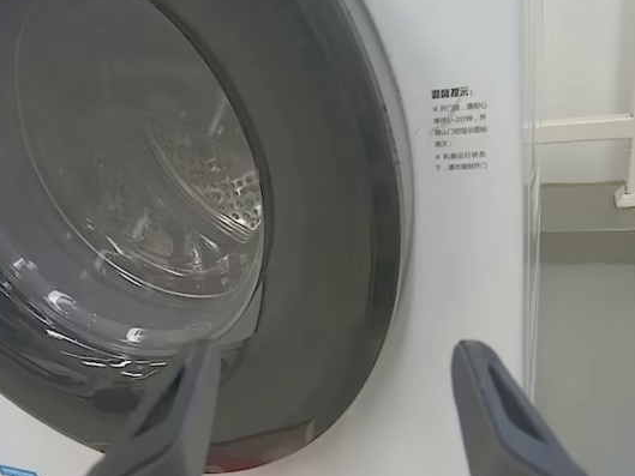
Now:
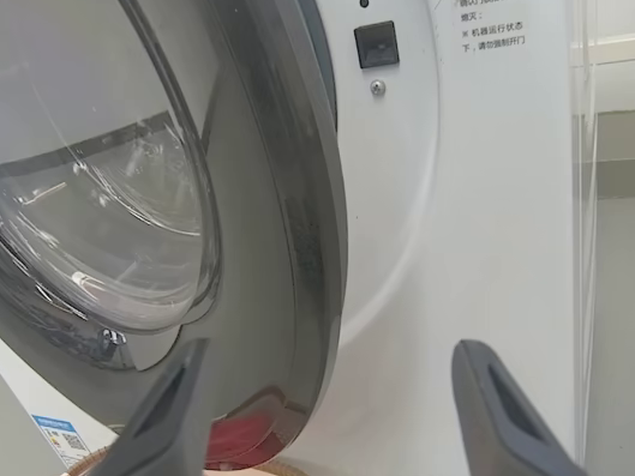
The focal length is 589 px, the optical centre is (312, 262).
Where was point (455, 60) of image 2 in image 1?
[428, 177]
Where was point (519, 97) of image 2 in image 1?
[480, 210]
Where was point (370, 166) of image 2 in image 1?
hidden
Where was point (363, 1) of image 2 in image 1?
hidden
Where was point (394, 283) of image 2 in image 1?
hidden
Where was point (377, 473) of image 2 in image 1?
out of view
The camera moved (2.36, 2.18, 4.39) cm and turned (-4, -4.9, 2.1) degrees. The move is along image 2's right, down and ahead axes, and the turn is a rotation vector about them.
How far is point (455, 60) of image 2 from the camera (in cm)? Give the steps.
In image 1: (428, 177)
Lens distortion: small
Without the rotation = (428, 177) rotated by (4, 4.9, -2.1) degrees = (479, 127)
Parallax in y = 127 - 60 = 67 px
Pixels from centre = 127 - 262 = -135 px
Depth = (focal length * move down - pixels from centre * move ahead) / parallax = (589 * 2.18 - (-135) * 4.39) / 67 = (1284.02 - (-592.65)) / 67 = 1876.67 / 67 = 28.0 cm
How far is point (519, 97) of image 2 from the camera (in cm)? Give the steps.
In image 1: (480, 210)
Lens distortion: small
Without the rotation = (480, 210) rotated by (4, 4.9, -2.1) degrees = (535, 159)
Parallax in y = 159 - 97 = 62 px
Pixels from centre = 159 - 262 = -103 px
Depth = (focal length * move down - pixels from centre * move ahead) / parallax = (589 * 2.18 - (-103) * 4.39) / 62 = (1284.02 - (-452.17)) / 62 = 1736.19 / 62 = 28.0 cm
